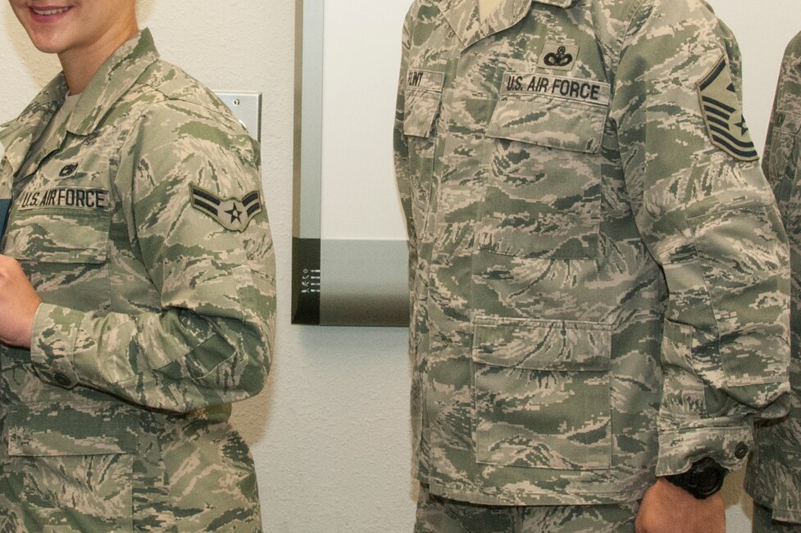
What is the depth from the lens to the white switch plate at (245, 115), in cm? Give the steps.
Edge pixels: (253, 93), (254, 140)
Actual size across the view ≈ 8.1 cm
Apparent size = √((254 − 253)² + (140 − 93)²) = 47 px
Focal length ≈ 1230 px
Distance from the camera = focal length × actual size ÷ apparent size = 1230 × 8.1 ÷ 47 = 212.0 cm
